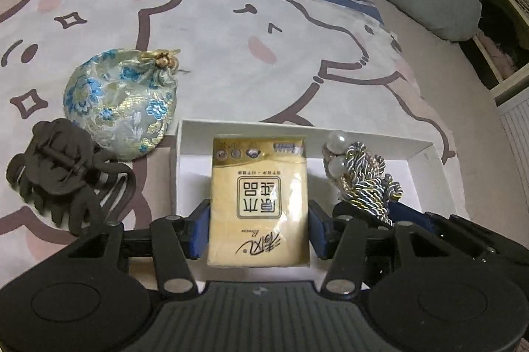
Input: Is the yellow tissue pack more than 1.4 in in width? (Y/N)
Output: Y.
